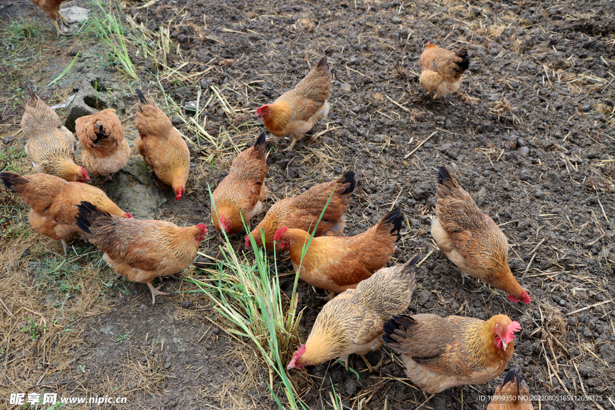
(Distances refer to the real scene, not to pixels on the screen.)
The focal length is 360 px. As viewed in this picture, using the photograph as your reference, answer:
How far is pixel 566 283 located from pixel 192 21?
22.6 ft

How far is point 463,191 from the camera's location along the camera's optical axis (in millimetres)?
4051

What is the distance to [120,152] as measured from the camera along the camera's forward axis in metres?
4.38

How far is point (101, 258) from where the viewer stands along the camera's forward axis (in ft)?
13.2

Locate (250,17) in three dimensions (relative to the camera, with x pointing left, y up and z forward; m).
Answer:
(1.03, 3.42, 6.60)

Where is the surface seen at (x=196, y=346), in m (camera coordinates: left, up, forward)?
(1.06, -1.34, 3.46)

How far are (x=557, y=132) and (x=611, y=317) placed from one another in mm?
2635

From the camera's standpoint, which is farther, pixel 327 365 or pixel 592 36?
pixel 592 36

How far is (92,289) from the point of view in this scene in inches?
148

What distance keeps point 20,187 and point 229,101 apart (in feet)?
9.62

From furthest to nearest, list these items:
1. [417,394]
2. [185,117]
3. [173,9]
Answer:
[173,9]
[185,117]
[417,394]

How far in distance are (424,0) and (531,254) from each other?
5.46m

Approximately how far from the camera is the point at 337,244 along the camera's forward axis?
145 inches

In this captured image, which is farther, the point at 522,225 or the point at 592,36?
the point at 592,36

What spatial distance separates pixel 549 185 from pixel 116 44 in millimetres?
6781

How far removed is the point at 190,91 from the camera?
225 inches

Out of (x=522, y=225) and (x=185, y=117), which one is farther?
(x=185, y=117)

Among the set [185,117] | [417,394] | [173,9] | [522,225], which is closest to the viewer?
[417,394]

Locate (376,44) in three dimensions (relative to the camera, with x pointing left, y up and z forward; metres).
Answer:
(-1.18, 2.77, 6.25)

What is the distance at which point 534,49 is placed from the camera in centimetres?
619

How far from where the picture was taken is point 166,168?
14.6 feet

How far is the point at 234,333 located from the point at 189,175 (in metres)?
2.32

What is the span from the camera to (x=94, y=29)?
19.7ft
